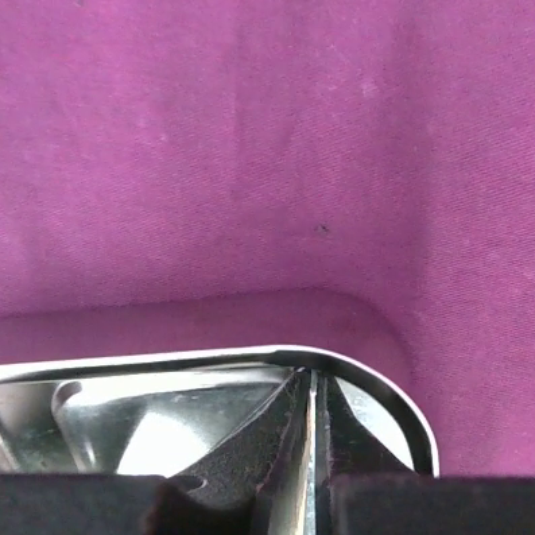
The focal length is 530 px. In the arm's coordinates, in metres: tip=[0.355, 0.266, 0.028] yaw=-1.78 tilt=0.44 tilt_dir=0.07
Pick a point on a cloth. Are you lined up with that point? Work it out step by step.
Cloth: pixel (532, 178)
Where the gripper would land: (317, 376)
Offset right in the image ≈ 0.053 m
Offset up in the image ≈ 0.058 m
Image right, in the arm's axes = (cos(yaw), sin(yaw)) = (cos(-1.78), sin(-1.78)) = (-0.208, -0.978)
Image up, in the arm's axes = (-sin(yaw), cos(yaw)) = (0.978, -0.208)
Move = offset right × image right + offset up × image up = 0.053 × (-0.208, -0.978) + 0.058 × (0.978, -0.208) = (0.046, -0.064) m
Target = tip + move = (0.355, 0.266) + (0.046, -0.064) = (0.401, 0.202) m
Distance to move = √(0.046² + (-0.064)²) = 0.079 m
Lined up (within 0.02 m)? 0.079 ≥ 0.02, so no
